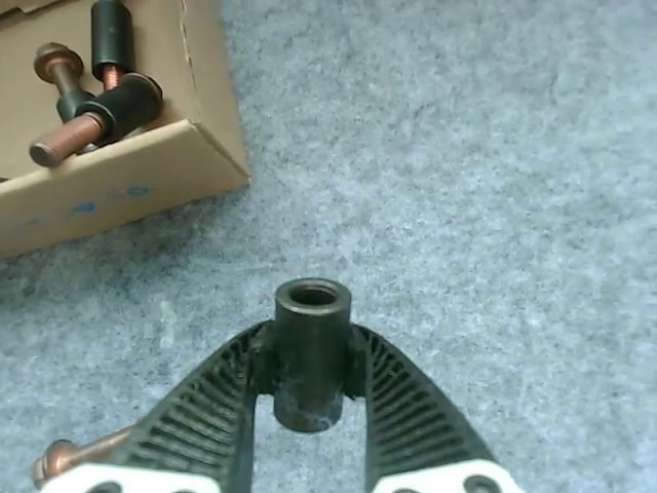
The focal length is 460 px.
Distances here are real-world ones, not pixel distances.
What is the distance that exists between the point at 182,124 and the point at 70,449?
0.442ft

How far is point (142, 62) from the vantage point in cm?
22.3

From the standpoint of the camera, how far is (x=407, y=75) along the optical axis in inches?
7.74

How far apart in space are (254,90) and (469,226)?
11.3cm

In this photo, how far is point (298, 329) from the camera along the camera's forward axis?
105mm

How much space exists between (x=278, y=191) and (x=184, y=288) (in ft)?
0.185

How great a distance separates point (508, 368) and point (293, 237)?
0.095 metres

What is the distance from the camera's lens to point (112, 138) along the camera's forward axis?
0.589 feet

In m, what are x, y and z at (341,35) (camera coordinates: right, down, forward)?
(0.000, -0.094, 0.207)

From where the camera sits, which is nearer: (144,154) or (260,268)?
(144,154)

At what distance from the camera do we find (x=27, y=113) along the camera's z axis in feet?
0.753

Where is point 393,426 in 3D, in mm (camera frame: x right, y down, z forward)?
(10, 34, 88)

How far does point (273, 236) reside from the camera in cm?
19.2

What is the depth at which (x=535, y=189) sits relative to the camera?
6.92 inches

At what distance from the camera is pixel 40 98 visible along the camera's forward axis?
0.230 meters

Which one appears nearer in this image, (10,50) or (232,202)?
(232,202)

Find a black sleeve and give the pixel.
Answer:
(310, 309)

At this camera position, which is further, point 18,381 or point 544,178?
point 18,381
